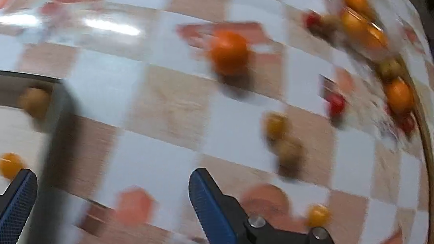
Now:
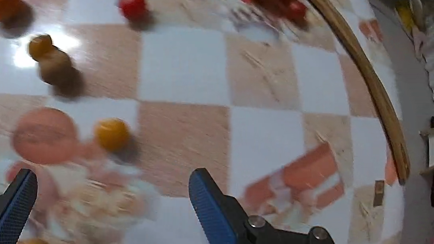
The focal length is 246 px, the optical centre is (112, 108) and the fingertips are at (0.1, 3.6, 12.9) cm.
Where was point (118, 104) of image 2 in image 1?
[319, 190]
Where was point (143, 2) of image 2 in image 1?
[343, 104]
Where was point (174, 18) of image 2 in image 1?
[353, 119]
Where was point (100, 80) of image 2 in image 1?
[310, 167]
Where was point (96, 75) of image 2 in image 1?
[308, 162]
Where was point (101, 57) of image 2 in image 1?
[312, 145]
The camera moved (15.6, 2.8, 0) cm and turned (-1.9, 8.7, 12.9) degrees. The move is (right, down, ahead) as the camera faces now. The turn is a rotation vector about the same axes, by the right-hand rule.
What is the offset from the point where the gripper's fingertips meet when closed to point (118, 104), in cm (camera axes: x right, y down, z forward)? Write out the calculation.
In image 1: (319, 190)
Lens distortion: too large to triangulate
Estimated depth ≈ 16.9 cm
Right of the camera = (x - centre x) × depth / focal length = (118 - 112) × 16.9 / 246 = 0.4 cm
Down from the camera = (y - centre y) × depth / focal length = (104 - 108) × 16.9 / 246 = -0.3 cm
From the fingertips = (right, down, depth) - fingertips = (0.4, -0.3, 16.9) - (0.1, 3.6, 12.9) = (0.3, -3.9, 4.0) cm
Is that point where the fingertips would close? no
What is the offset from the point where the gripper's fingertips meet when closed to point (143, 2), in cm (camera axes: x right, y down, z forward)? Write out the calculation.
In image 1: (343, 104)
Lens distortion: too large to triangulate
Estimated depth ≈ 17.3 cm
Right of the camera ≈ 2.3 cm
Down from the camera ≈ -8.1 cm
From the fingertips = (right, down, depth) - fingertips = (2.3, -8.1, 17.3) - (0.1, 3.6, 12.9) = (2.2, -11.7, 4.4) cm
Is that point where the fingertips would close? no
